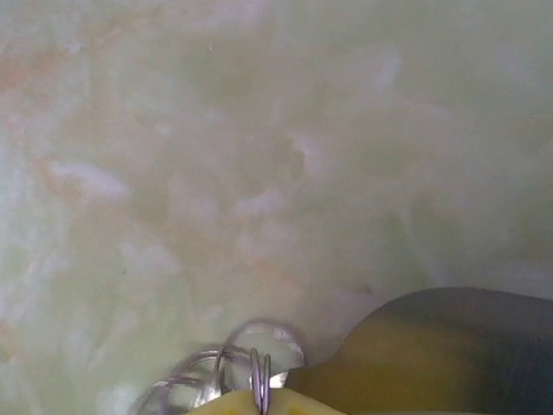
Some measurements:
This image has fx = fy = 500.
How far away does pixel (166, 229) sit from the point where this was shot in inches? A rough figure will do.

5 in

Of the two, pixel (81, 39) and pixel (298, 228), which is closest to the camera?

pixel (298, 228)

How far away from the viewer does pixel (168, 185) sit in inches? A rough figure will do.

5 in

